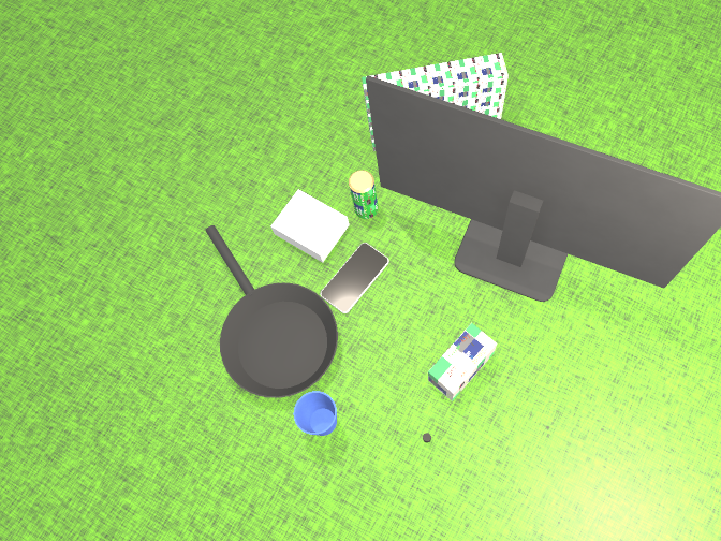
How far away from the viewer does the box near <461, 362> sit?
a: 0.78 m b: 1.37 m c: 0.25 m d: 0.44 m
b
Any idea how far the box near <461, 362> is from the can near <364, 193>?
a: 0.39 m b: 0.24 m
a
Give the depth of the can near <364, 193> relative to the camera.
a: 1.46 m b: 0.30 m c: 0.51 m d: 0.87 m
a
